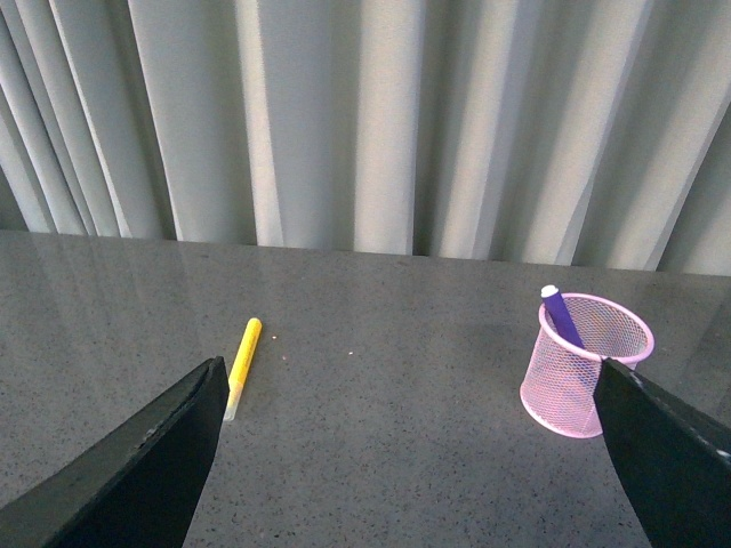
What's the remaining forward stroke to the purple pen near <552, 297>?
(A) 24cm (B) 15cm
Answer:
A
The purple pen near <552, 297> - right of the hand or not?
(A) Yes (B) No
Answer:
A
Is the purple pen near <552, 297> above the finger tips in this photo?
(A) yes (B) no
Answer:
A
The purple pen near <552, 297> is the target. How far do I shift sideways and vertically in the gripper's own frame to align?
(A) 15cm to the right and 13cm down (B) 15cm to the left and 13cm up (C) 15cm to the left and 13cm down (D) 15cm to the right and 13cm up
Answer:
A
